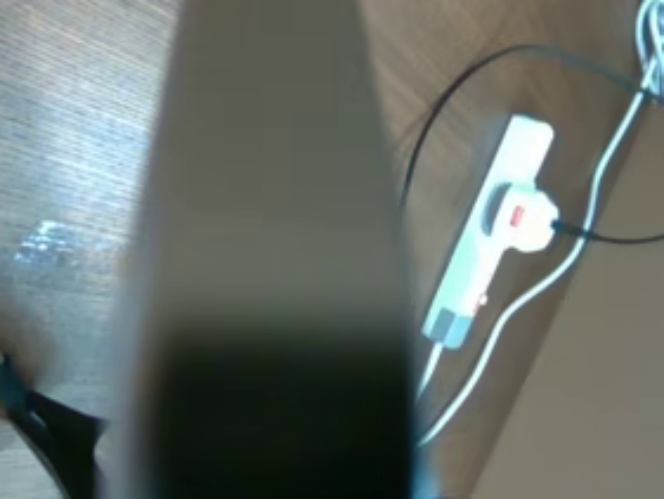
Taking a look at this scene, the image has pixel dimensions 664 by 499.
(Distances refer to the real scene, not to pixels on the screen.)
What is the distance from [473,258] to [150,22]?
41.0 cm

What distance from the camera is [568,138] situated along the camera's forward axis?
786mm

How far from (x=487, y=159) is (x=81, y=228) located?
1.319 ft

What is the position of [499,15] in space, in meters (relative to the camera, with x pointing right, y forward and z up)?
(0.119, 0.559, 0.168)

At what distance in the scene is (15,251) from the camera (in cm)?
29.0

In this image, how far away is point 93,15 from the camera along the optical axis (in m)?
0.28

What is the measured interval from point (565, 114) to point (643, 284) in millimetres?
315

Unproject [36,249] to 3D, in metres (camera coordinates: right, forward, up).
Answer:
(-0.119, 0.298, 0.000)

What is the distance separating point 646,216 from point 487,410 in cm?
31.0

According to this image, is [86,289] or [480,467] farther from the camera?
[480,467]

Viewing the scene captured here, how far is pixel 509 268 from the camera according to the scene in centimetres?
78.5

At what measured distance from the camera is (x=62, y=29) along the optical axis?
272 millimetres

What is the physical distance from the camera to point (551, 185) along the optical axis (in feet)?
2.62

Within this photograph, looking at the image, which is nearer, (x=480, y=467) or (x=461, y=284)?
(x=461, y=284)

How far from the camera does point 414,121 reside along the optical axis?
0.51 m

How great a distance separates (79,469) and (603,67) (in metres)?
0.68

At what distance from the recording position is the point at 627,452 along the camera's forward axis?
3.115 feet

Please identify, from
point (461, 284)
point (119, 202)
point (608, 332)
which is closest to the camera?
point (119, 202)

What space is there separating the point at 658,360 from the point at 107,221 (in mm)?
801

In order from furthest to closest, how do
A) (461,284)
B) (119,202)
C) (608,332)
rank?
(608,332) > (461,284) > (119,202)

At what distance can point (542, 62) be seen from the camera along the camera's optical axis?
65.4 cm

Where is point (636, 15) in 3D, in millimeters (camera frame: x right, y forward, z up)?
(311, 810, 241)
